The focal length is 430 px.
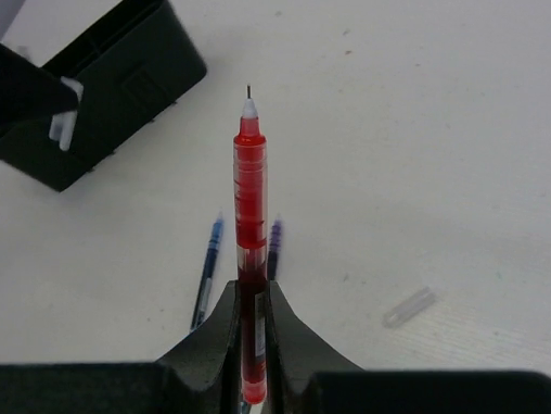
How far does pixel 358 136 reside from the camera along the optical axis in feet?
1.309

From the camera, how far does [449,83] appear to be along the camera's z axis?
39.3 centimetres

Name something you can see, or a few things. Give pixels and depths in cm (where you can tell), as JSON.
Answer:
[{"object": "red pen", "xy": [251, 202], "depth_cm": 12.3}, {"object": "loose clear cap", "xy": [409, 308]}]

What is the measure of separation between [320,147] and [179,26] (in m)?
0.189

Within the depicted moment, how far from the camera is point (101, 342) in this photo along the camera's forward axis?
392mm

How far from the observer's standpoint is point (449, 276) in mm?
325

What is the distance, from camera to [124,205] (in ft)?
1.484

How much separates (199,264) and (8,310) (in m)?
0.232

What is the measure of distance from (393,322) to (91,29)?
395 mm

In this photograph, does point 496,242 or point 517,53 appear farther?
point 517,53

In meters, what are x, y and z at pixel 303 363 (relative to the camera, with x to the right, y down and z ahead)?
(0.005, 0.030, 0.081)

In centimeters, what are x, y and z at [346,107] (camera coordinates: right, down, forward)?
(6.8, -9.5, 41.6)

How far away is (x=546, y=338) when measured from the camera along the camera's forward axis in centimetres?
28.9

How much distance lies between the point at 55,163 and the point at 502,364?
17.93 inches

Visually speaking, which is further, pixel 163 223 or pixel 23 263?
pixel 23 263

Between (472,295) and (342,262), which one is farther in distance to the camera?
(342,262)

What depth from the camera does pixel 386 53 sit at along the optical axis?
16.84 inches

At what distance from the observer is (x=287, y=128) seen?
0.426 metres
